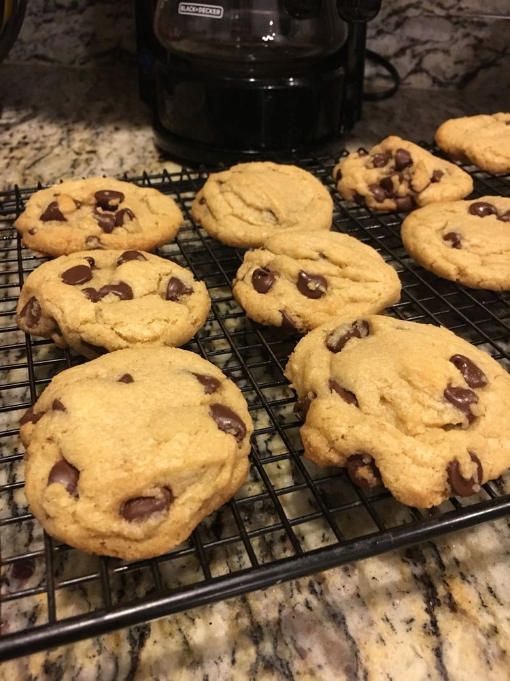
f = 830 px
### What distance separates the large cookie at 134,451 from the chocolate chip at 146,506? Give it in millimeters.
Roughly 17 mm in a straight line.

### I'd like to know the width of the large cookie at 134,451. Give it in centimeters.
Approximately 7.4 cm.

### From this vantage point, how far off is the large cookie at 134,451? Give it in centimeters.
25.5 cm from the camera.

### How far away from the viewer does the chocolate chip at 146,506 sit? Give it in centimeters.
Roughly 24.9 cm from the viewpoint.

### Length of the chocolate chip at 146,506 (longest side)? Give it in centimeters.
Probably 1.7 cm.

